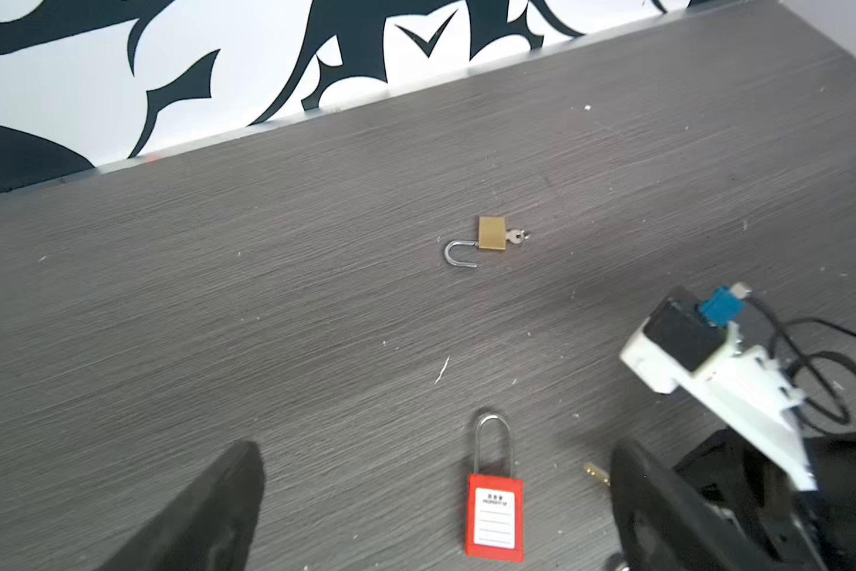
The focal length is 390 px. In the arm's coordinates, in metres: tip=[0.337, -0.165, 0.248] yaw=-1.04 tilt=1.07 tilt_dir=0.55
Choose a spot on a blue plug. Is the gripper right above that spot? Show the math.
Blue plug: pixel (719, 310)
Spot straight below the gripper: (436, 510)
Error right in the image ≈ 0.148 m
Error up in the image ≈ 0.075 m
Image right, in the arm's axes = (cos(yaw), sin(yaw)) = (cos(-1.04), sin(-1.04)) = (0.506, -0.862)
Image up, in the arm's axes = (-sin(yaw), cos(yaw)) = (0.862, 0.506)
Move = error right * image right + error up * image up = 0.148 * (0.506, -0.862) + 0.075 * (0.862, 0.506) = (0.140, -0.090) m
Goal = tip + move = (0.337, -0.165) + (0.140, -0.090) = (0.477, -0.255) m
Length of the move = sqrt(0.140^2 + (-0.090)^2) = 0.166 m
Lined up (within 0.02 m)? 0.166 >= 0.02, so no
